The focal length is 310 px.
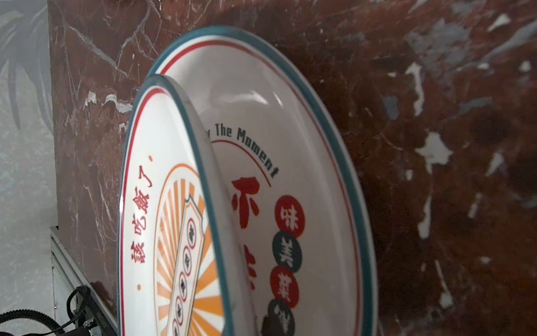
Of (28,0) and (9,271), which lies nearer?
(28,0)

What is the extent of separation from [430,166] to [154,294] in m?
0.180

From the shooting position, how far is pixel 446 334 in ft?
0.365

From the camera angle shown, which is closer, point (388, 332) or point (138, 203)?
point (388, 332)

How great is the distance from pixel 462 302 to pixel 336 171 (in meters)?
0.056

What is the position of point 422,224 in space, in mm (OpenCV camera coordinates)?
(53, 18, 113)

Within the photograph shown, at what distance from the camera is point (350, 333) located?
113 millimetres

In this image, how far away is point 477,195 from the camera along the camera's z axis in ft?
0.330

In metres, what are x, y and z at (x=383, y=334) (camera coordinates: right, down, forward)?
(0.044, 0.060, 0.127)

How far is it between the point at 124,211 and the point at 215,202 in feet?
0.592

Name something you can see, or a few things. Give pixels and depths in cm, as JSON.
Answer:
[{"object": "sunburst plate", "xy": [164, 254], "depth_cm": 19.3}]

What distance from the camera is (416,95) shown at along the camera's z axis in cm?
10.9

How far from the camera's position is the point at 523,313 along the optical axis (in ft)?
0.316

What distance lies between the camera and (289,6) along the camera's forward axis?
14.2cm

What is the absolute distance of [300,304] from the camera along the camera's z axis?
14.5 centimetres

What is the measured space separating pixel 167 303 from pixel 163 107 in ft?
0.364

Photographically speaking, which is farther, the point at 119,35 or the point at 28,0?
the point at 28,0

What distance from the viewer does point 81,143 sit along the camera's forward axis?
398 mm
